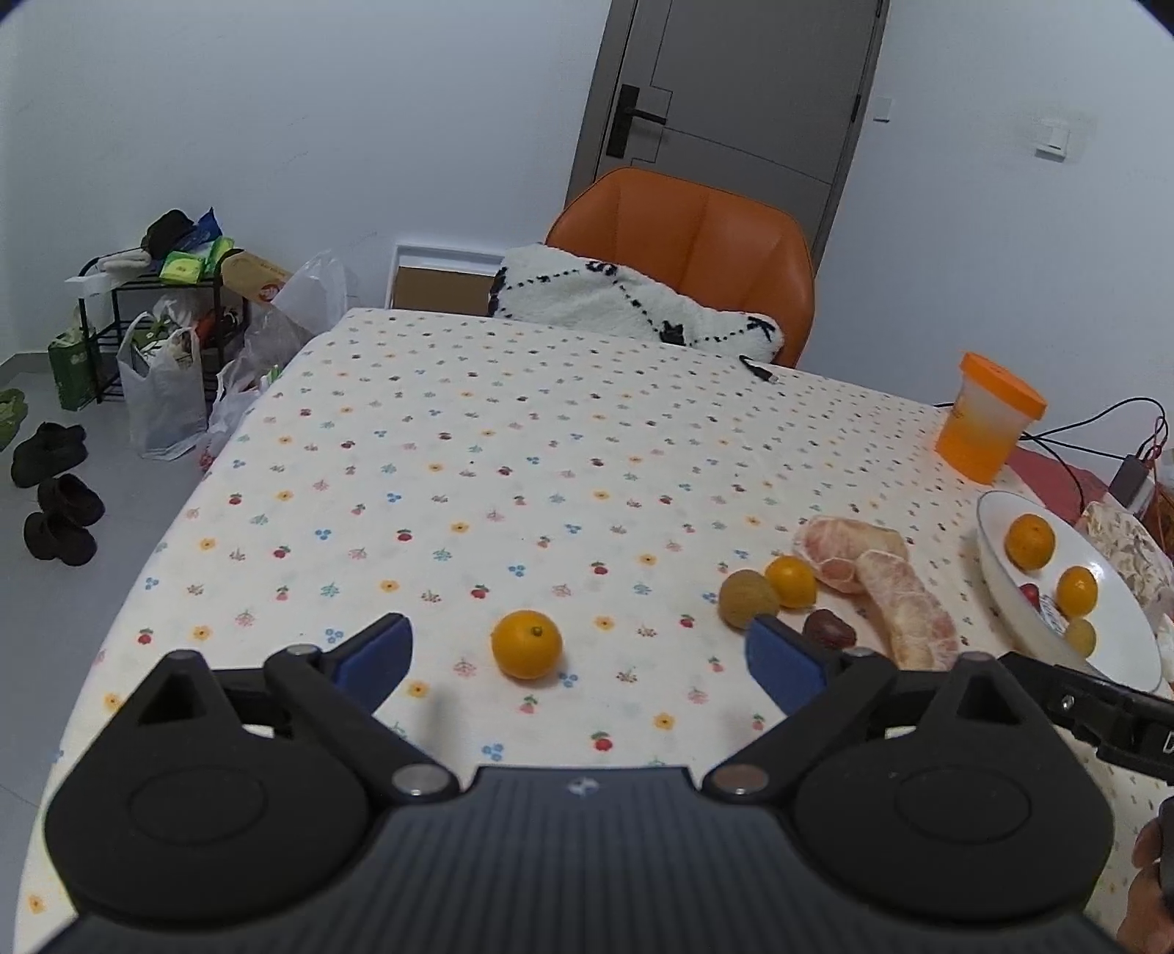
Imagine walking toward the camera from a point far beyond both objects along its line of sight. Which would you reach first, the small orange fruit at [527, 641] or the orange-lidded jar?
Answer: the orange-lidded jar
If the camera swivels sideways, in which direction, right or left, does the orange-lidded jar get centred before it is lost?
Answer: right
If you convert top-origin pixel y to y-up coordinates using y' = height - y, which has the smaller y', the small orange fruit at [527, 641] or the orange-lidded jar?
Answer: the small orange fruit
Making a two-panel strip of the small orange fruit at [527, 641] and the orange-lidded jar arranged as they are in the photo, which panel goes on the right, the small orange fruit at [527, 641] or the orange-lidded jar?
Answer: the orange-lidded jar
If y coordinates were measured upward from the bottom edge of the photo, which of the small orange fruit at [527, 641] or the orange-lidded jar would have the smaller y?
Answer: the small orange fruit
